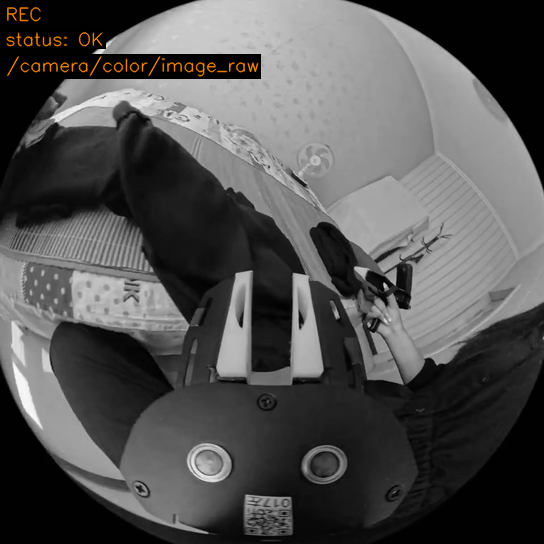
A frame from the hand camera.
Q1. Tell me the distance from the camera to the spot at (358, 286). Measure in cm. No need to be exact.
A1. 65

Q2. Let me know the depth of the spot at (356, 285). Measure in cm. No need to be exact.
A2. 64

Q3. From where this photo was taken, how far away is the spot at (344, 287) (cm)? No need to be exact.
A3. 64

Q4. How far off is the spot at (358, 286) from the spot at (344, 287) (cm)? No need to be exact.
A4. 8

